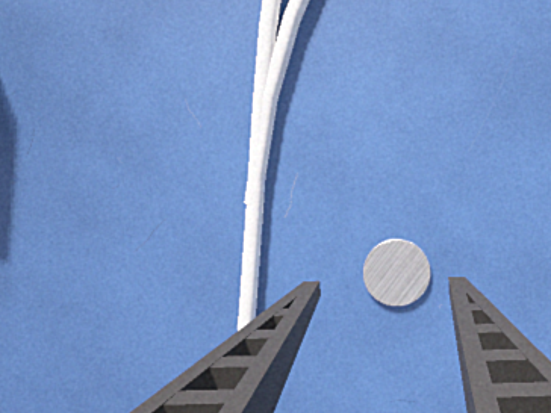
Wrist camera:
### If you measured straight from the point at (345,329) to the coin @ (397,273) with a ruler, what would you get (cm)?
2.8

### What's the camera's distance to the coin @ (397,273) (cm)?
15.5

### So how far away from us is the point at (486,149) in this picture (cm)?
14.7

